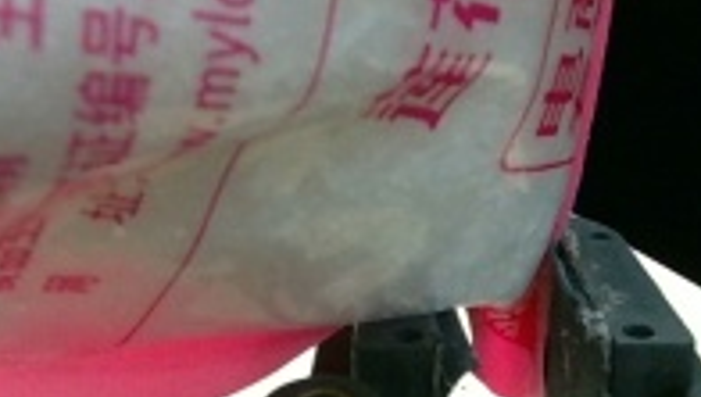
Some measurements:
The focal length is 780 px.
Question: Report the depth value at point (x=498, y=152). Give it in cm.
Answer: roughly 7.4 centimeters

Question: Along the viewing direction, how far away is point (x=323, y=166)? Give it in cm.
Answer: roughly 6.9 centimeters

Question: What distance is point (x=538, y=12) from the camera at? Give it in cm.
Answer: roughly 6.9 centimeters

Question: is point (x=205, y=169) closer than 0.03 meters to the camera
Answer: no

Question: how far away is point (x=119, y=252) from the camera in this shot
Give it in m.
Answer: roughly 0.067 meters

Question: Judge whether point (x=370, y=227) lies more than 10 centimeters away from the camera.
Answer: no

